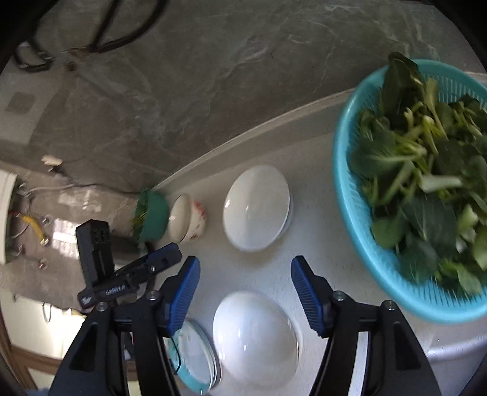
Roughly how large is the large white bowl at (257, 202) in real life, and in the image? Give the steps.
Actual span ≈ 14.1 cm
Opposite edges: (253, 251), (261, 165)
Span in the image = √((261 - 253)² + (251 - 165)²) = 86 px
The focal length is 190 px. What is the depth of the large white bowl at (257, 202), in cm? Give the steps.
Depth = focal length · actual span / span in the image = 190 · 14.1 / 86 = 31.2 cm
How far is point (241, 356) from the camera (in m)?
0.274
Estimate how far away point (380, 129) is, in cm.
13.0
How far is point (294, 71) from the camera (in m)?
0.190
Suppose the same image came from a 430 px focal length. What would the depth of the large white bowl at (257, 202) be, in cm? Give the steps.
Depth = focal length · actual span / span in the image = 430 · 14.1 / 86 = 70.5 cm
